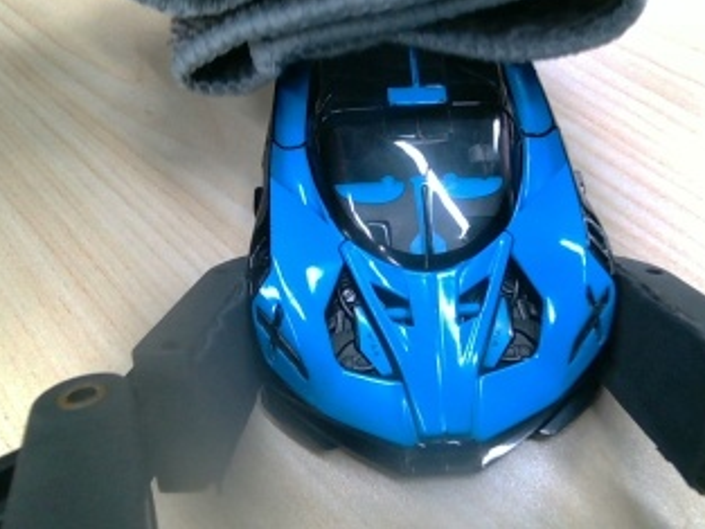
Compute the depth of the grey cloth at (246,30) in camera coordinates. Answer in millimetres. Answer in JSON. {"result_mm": 92}
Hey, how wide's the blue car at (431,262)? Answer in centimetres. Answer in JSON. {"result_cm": 5.9}
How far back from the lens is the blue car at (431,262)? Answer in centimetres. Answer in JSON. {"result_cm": 7.9}
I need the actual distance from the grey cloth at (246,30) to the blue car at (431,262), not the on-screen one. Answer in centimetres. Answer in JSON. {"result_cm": 5.7}
